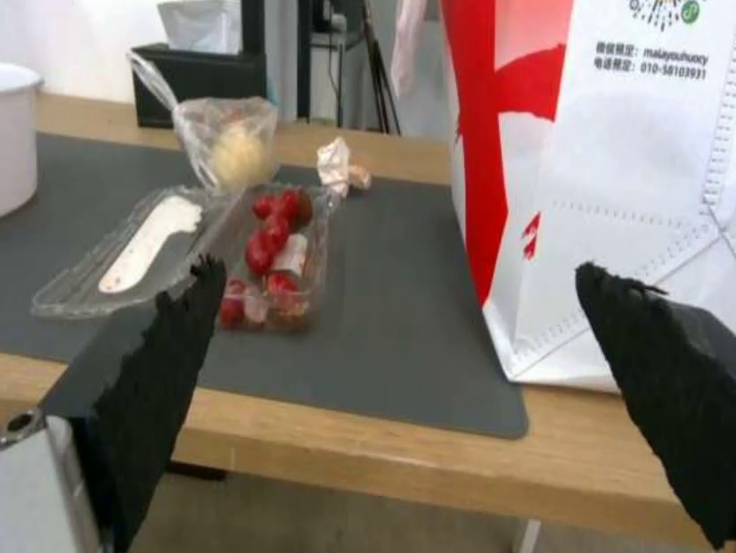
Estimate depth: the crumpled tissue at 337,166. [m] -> 0.538 meters
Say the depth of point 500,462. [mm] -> 247 millimeters
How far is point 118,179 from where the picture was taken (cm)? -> 52.6 centimeters
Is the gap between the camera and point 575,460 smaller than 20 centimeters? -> No
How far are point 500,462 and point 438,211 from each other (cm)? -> 33.3 centimeters
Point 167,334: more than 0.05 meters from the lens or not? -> Yes
